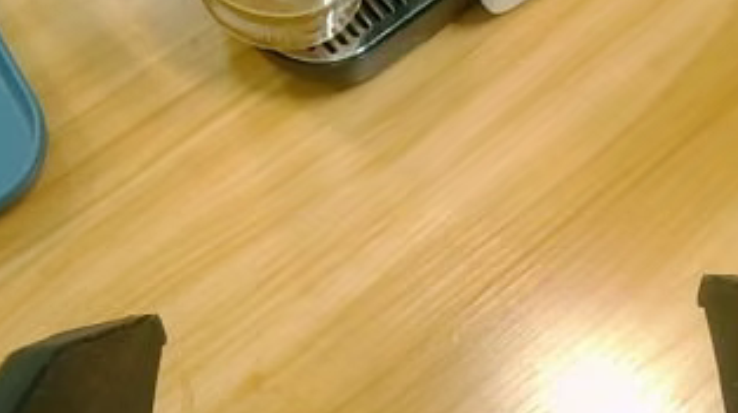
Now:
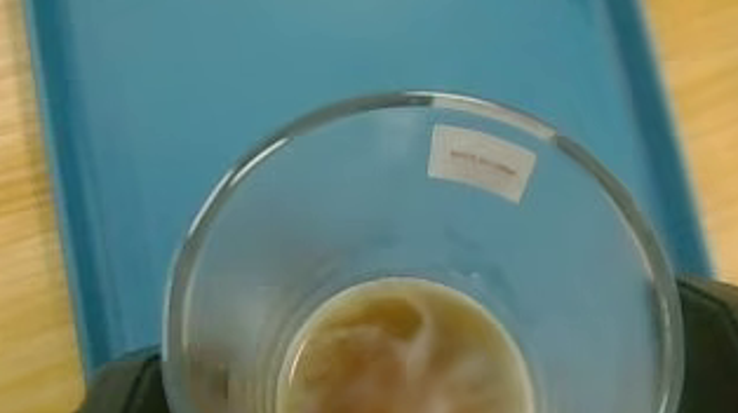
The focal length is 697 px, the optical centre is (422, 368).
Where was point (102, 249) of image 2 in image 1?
out of view
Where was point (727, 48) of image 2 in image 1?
out of view
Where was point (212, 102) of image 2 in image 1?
out of view
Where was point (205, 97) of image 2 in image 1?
out of view
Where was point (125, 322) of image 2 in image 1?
out of view
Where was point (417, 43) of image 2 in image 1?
out of view
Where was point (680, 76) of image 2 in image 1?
out of view
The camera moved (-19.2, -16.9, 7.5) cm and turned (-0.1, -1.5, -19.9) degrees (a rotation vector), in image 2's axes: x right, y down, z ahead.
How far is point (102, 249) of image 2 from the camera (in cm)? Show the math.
Match in image 1: out of view, so can't triangulate
Depth by eye ~ 18.1 cm
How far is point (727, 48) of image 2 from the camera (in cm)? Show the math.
Match in image 1: out of view, so can't triangulate
Depth by eye ~ 22.8 cm
